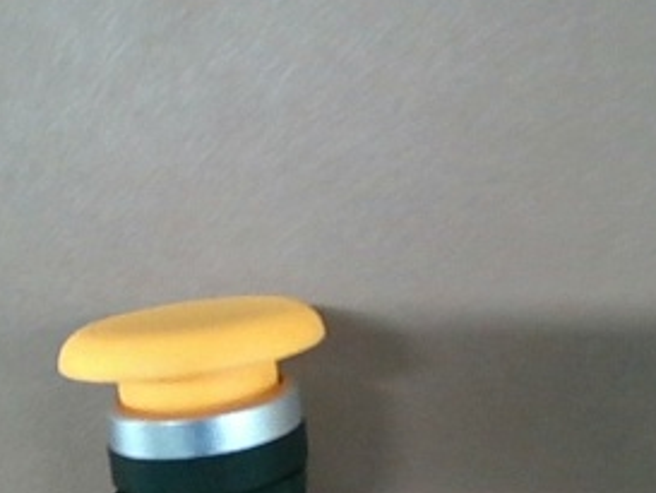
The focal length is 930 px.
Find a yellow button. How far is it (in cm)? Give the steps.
Pixel: (193, 359)
Edges: (64, 373), (312, 345)
Apparent size = √((312 − 64)² + (373 − 345)²) = 250 px
Real size ≈ 3.8 cm
Depth = focal length × real size / apparent size = 930 × 3.8 / 250 = 14.1 cm
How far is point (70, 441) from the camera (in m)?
0.17
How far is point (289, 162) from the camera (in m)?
0.16
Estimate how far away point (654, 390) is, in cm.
15.3
